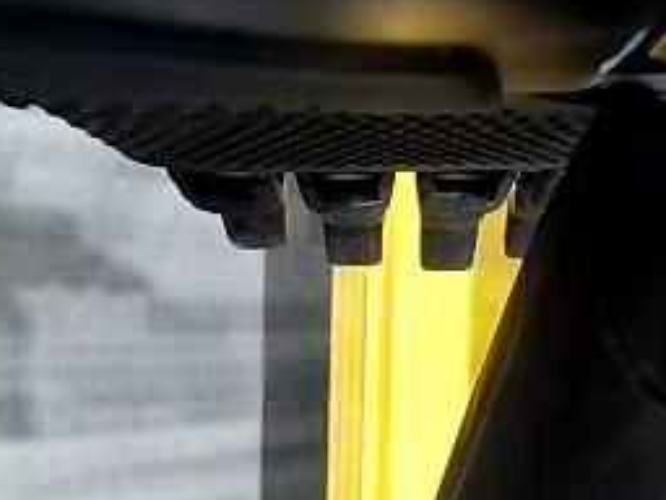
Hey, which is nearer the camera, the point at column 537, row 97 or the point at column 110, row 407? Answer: point at column 537, row 97
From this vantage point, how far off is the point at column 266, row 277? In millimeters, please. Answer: 713
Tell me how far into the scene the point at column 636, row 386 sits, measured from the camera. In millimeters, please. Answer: 60
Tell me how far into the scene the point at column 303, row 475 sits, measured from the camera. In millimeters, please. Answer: 730
